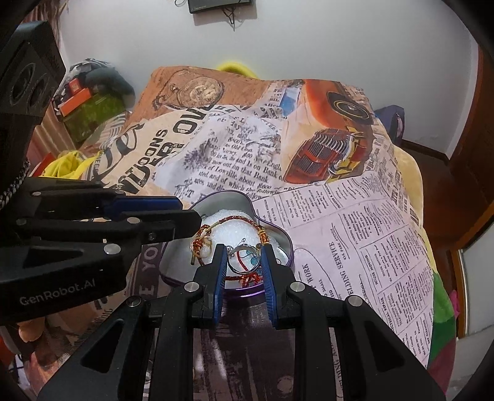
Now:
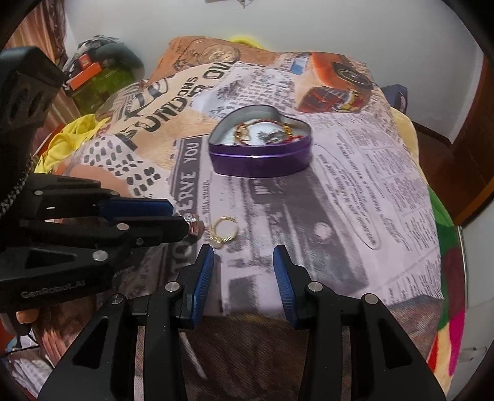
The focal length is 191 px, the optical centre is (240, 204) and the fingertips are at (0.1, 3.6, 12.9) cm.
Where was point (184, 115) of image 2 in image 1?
[146, 192]
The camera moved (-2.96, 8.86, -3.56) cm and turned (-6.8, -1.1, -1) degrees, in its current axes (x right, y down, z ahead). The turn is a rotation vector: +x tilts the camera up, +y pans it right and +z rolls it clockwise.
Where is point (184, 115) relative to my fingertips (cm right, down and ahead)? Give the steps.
In image 1: (146, 192)
Lens distortion: too large to triangulate
Depth by eye ≈ 25.2 cm
Right of the camera ≈ -8.3 cm
Down from the camera ≈ -13.1 cm
From the fingertips = (right, down, depth) - fingertips = (-8.3, -13.1, 25.2) - (0.1, 3.6, 12.9) = (-8.4, -16.7, 12.3) cm
Between the fingers? no
